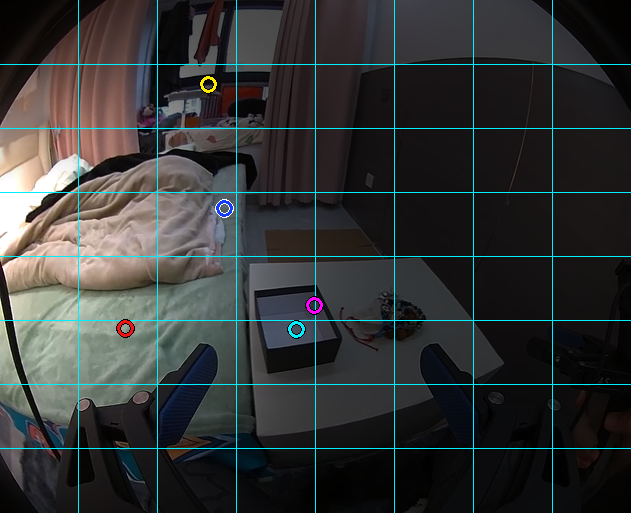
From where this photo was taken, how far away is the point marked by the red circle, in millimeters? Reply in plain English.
The point marked by the red circle appears at a camera distance of 325 millimetres.

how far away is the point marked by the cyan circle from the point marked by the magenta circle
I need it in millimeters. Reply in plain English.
The Euclidean distance from the point marked by the magenta circle to the point marked by the cyan circle measures 53 millimetres.

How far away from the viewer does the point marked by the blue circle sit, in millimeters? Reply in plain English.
The z-distance from the camera to the point marked by the blue circle is 773 millimetres.

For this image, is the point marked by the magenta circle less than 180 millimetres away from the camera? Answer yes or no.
No

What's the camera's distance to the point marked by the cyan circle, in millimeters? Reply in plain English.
The depth of the point marked by the cyan circle is 394 millimetres.

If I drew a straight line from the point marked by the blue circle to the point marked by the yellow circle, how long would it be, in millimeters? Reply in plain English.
Measured point to point, the point marked by the blue circle and the point marked by the yellow circle are 2275 millimetres apart.

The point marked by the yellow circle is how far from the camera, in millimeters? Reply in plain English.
The estimated depth of the point marked by the yellow circle from the camera is 1829 millimetres.

